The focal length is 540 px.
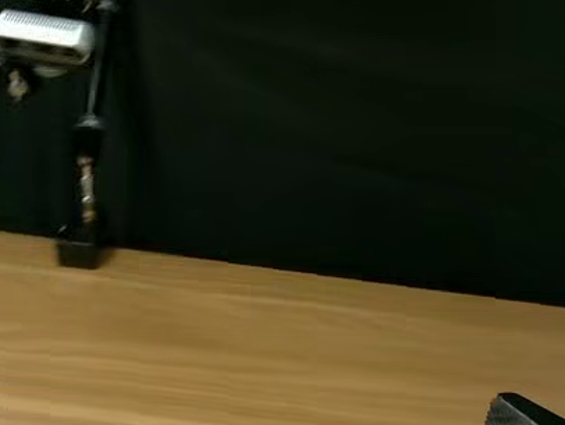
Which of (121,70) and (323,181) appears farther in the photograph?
(323,181)

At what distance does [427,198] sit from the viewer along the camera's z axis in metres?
0.698

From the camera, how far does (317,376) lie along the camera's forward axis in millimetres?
507

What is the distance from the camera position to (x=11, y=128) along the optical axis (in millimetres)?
641

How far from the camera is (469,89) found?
0.631 m

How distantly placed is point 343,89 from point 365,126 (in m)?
0.052

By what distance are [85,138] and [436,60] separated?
15.47 inches

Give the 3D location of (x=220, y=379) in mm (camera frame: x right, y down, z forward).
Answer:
(-56, 152, 483)

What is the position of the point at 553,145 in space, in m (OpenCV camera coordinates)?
(0.308, -0.076, 0.657)

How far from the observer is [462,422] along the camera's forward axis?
0.489 metres

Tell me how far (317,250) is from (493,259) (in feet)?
0.742

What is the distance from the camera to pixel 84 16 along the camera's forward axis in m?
0.579

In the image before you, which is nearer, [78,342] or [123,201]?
[78,342]

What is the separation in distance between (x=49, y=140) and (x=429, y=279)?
531mm

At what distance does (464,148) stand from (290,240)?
24.3 cm

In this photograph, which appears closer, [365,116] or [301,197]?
[365,116]

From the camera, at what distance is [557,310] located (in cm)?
65.2

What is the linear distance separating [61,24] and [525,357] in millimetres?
541

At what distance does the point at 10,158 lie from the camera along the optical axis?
2.165 ft

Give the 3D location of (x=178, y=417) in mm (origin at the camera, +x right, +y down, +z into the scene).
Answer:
(-87, 172, 442)

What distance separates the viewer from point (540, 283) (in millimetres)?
750

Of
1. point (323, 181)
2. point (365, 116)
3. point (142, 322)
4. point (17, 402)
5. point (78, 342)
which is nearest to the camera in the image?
point (17, 402)

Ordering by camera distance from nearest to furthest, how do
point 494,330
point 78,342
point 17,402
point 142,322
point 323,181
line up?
1. point 17,402
2. point 78,342
3. point 142,322
4. point 494,330
5. point 323,181
